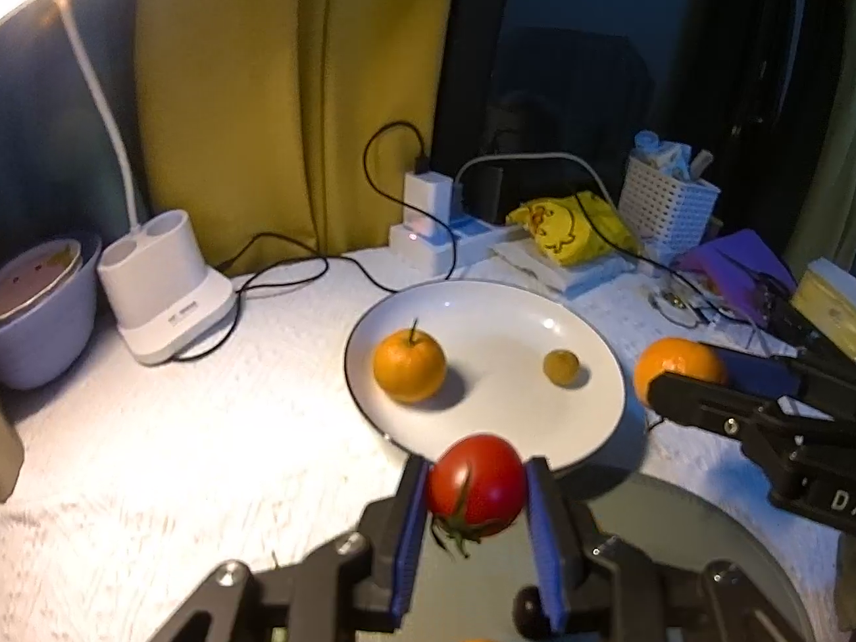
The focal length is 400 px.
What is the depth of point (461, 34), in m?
0.321
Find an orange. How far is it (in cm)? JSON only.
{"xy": [668, 355], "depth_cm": 15.4}
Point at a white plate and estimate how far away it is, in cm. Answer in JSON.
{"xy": [496, 331], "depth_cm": 30.3}
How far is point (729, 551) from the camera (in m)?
0.190
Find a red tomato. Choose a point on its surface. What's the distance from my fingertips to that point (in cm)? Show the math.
Where the fingertips would meet: pixel (473, 473), depth ~ 13.1 cm
Red tomato: pixel (478, 483), depth ~ 10.3 cm
Ahead = object depth - fingertip depth = 10.3 - 13.1 = -2.8 cm
Right of the fingertips ~ 0.1 cm
Down from the fingertips ~ -0.5 cm
Straight-line distance = sqrt(ahead**2 + right**2 + down**2) = sqrt((-2.8)**2 + 0.1**2 + (-0.5)**2) = 2.8 cm
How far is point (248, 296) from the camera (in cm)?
31.0
